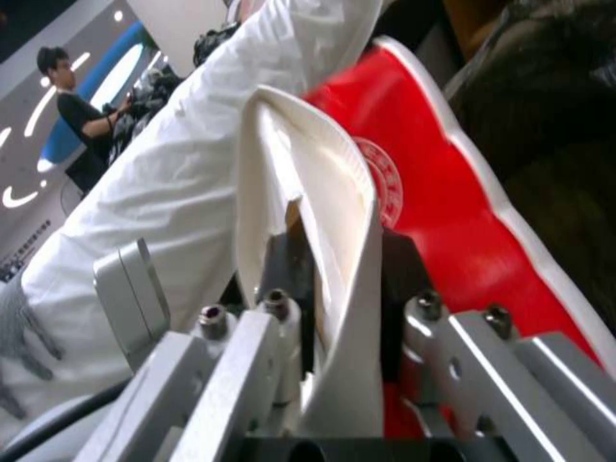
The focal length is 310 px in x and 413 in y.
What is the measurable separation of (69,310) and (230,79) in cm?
45.5

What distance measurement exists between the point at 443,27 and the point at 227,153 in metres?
0.822

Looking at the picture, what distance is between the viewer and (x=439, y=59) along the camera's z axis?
1025mm

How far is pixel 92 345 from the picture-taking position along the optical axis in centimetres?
55.4

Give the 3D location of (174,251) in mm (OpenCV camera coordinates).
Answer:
(-266, 32, 618)

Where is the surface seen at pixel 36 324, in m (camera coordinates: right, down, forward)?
(-0.464, 0.121, 0.529)

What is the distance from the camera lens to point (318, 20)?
0.775 meters

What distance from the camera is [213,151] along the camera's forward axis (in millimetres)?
654

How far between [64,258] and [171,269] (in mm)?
177

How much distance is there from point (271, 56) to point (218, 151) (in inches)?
8.65

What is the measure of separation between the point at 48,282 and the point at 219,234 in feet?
0.984

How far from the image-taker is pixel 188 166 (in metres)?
0.633

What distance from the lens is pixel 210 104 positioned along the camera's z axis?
66.3cm

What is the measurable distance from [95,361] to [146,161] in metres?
0.290

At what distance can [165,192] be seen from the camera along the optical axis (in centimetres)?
61.6

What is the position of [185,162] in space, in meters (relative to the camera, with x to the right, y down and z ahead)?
(-0.250, -0.102, 0.631)

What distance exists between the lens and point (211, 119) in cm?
65.9

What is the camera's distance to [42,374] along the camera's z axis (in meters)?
0.532
